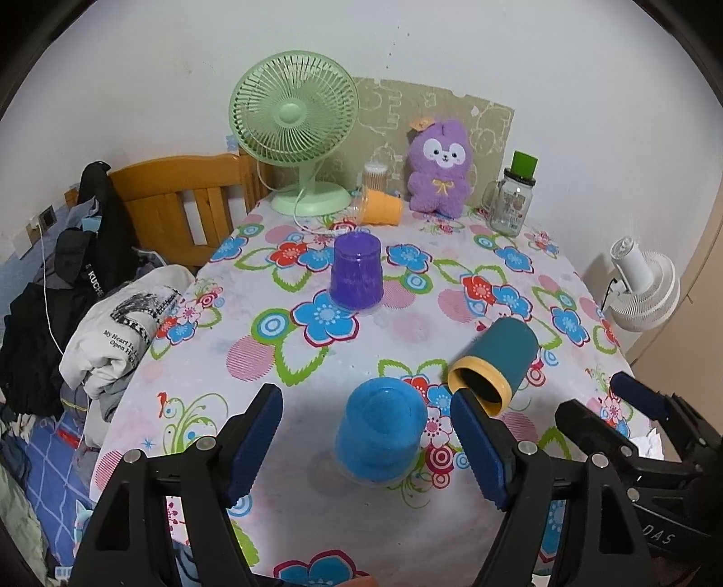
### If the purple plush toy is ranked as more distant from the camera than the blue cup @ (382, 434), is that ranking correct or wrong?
correct

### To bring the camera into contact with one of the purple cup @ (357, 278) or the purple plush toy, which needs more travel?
the purple plush toy

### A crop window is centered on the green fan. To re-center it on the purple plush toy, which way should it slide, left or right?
right

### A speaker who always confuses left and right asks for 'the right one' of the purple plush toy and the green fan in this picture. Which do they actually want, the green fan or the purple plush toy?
the green fan

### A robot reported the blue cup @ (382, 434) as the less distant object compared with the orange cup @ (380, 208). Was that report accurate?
yes

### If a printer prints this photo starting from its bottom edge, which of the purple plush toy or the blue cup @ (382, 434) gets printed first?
the blue cup

